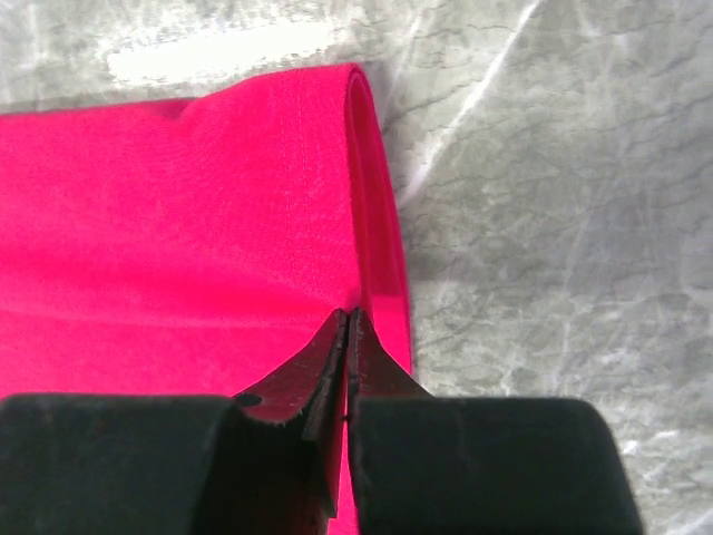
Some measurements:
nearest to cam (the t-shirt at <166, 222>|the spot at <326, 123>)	spot at <326, 123>
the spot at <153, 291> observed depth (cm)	18.6
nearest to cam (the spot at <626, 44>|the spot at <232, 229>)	spot at <626, 44>
